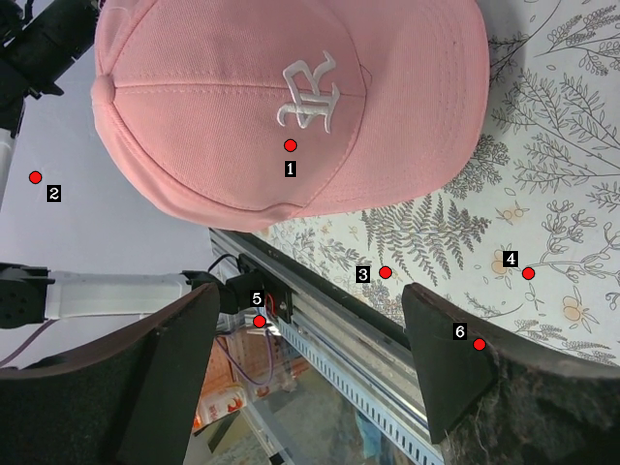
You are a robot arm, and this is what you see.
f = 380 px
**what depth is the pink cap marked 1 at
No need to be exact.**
It's 22 centimeters away.

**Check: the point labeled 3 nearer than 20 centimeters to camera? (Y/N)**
N

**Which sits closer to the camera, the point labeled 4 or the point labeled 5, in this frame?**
The closer one is the point labeled 4.

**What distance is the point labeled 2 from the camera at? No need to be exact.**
Roughly 73 centimeters from the viewpoint.

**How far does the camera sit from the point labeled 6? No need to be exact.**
That's 8 centimeters.

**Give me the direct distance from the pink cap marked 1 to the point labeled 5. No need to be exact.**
My estimate is 63 centimeters.

